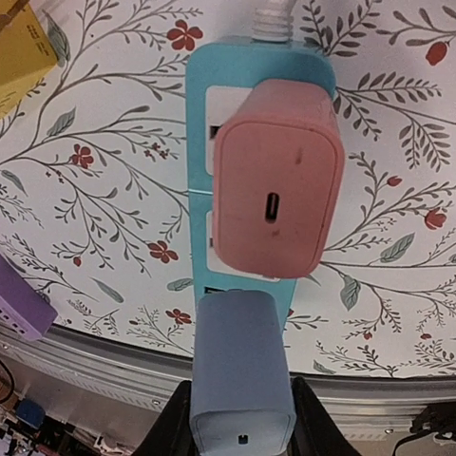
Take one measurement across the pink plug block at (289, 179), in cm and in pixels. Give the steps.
True size ≈ 2.7 cm
Edges: (214, 169), (339, 187)
Size in the image = √((339 - 214)² + (187 - 169)²) = 126 px
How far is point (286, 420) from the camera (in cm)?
7.0
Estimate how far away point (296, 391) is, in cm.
8.2
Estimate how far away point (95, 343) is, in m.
0.31
